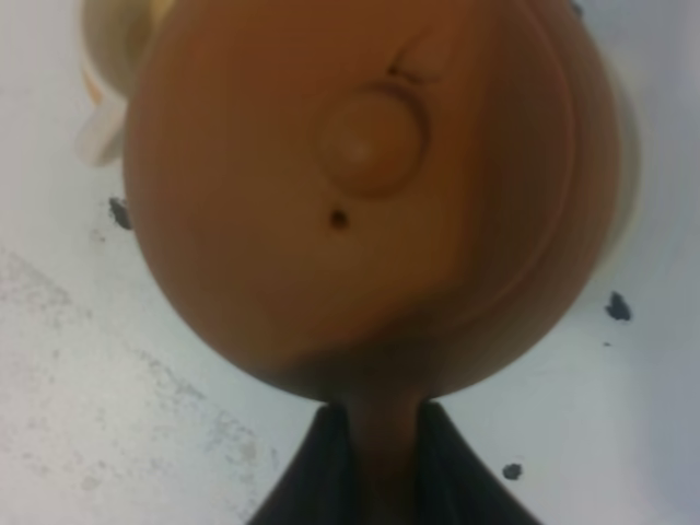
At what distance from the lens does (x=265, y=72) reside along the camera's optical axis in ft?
0.48

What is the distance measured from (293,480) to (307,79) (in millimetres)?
91

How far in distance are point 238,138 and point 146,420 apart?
134 millimetres

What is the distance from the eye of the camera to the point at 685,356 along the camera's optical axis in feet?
0.82

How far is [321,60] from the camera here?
0.15 meters

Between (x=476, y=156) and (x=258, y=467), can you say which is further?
(x=258, y=467)

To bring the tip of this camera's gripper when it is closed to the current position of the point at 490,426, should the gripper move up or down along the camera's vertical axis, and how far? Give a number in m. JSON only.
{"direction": "down", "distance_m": 0.030}

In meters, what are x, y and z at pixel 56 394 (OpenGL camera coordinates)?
(-0.105, -0.046, -0.239)

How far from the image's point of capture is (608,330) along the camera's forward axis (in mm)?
248

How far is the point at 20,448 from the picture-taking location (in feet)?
0.79

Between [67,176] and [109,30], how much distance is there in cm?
5.8

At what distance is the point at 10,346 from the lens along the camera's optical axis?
0.24 metres

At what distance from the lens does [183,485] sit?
0.802ft

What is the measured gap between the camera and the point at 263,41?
0.15m

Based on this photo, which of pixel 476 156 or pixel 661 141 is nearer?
pixel 476 156

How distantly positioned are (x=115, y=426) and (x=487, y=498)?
189 mm

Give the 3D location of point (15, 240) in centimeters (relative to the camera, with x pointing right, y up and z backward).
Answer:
(-11.6, 0.8, -23.2)

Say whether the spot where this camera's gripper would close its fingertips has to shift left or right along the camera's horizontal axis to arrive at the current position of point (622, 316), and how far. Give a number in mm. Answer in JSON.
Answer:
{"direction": "right", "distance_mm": 97}

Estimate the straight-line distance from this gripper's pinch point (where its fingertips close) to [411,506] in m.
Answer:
0.02

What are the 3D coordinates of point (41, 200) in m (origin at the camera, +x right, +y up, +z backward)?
(-0.107, 0.022, -0.231)

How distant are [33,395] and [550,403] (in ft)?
0.61

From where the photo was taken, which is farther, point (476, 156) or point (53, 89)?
point (53, 89)

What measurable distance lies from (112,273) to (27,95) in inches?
2.58

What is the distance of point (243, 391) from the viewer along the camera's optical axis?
24.2 centimetres

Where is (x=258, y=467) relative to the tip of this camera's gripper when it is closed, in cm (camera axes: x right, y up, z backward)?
(-3.7, -4.5, -12.6)
